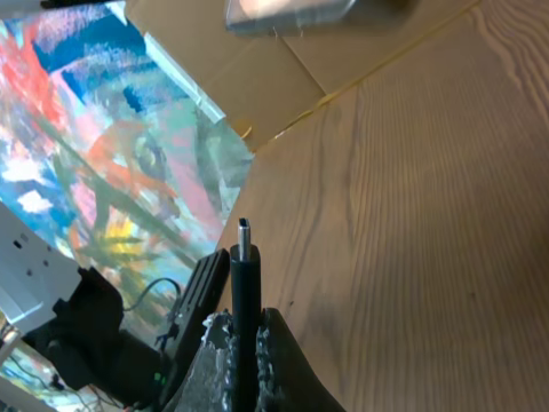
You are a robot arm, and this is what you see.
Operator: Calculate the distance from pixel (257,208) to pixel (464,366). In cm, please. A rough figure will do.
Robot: Approximately 42 centimeters.
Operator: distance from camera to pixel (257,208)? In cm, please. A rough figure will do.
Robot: Somewhere near 62 centimeters.
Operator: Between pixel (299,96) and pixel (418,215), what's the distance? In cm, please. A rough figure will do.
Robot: It comes to 47 centimeters.
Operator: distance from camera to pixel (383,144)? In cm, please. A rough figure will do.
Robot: About 49 centimeters.
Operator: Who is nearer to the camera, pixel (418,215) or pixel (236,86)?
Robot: That's pixel (418,215).
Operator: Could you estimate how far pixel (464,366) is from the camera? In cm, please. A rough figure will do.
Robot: Maybe 24 centimeters.
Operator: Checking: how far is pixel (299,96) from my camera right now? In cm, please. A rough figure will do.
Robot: Its depth is about 76 centimeters.
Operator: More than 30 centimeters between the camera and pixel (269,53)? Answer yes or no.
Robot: yes
